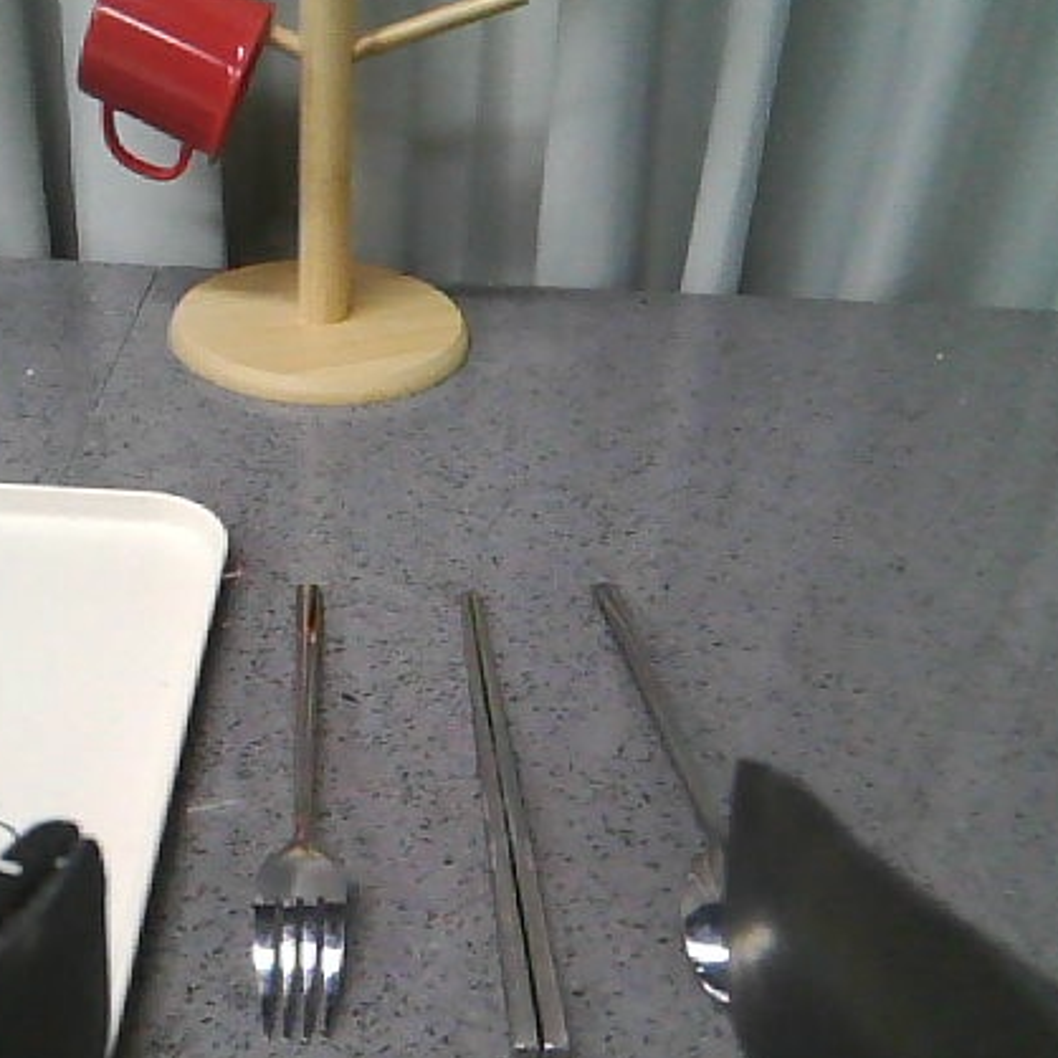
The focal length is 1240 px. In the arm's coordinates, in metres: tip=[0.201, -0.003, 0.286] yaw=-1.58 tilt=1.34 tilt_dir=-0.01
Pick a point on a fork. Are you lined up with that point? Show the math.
Fork: pixel (297, 955)
Where the gripper would land if lowered vertically: below the image
Gap right in the image ≈ -0.030 m
Gap up in the image ≈ 0.132 m
Image right, in the arm's axes = (cos(yaw), sin(yaw)) = (cos(-1.58), sin(-1.58)) = (-0.009, -1.000)
Image up, in the arm's axes = (-sin(yaw), cos(yaw)) = (1.000, -0.009)
Move = gap right · image right + gap up · image up = -0.030 · (-0.009, -1.000) + 0.132 · (1.000, -0.009) = (0.132, 0.029) m
New position = tip + move = (0.201, -0.003) + (0.132, 0.029) = (0.333, 0.026) m
Length of the move = √(0.132² + 0.029²) = 0.135 m
Lined up (within 0.02 m)? 0.135 ≥ 0.02, so no
